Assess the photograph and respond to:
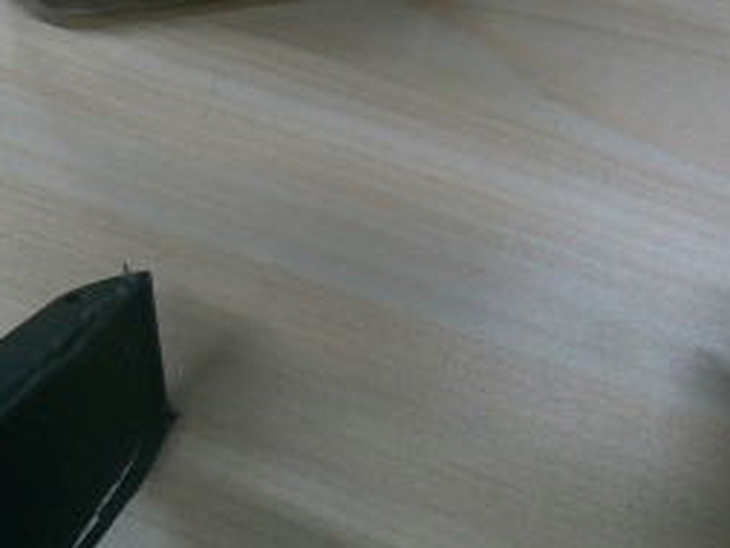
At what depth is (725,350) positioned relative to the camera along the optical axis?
10.1cm

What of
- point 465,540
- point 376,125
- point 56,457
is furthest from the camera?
point 376,125

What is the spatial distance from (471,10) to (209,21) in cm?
5.8

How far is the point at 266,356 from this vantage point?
0.105 m

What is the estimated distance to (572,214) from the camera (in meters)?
0.113

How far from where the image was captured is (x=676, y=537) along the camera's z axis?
0.296 ft

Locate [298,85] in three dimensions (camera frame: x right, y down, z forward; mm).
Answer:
(-13, -39, 128)

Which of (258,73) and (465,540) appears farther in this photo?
(258,73)

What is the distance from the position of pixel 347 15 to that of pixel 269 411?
0.087 metres

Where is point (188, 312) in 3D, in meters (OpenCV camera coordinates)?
(-0.030, 0.007, 0.108)

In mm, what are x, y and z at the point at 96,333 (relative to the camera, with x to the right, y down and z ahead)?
(-30, 7, 71)

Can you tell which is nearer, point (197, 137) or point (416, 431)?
point (416, 431)

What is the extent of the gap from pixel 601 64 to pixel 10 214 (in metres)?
0.120

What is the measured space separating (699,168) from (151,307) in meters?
0.100

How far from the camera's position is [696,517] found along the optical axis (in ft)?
0.299

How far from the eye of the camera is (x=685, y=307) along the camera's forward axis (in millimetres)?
104

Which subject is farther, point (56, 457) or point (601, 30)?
point (601, 30)

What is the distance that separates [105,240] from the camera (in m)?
0.115

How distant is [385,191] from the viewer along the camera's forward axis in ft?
0.379

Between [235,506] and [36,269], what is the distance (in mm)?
55

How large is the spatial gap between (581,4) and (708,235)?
0.060 m

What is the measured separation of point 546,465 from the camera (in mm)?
95

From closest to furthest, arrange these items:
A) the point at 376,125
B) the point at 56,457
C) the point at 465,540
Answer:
the point at 56,457 < the point at 465,540 < the point at 376,125
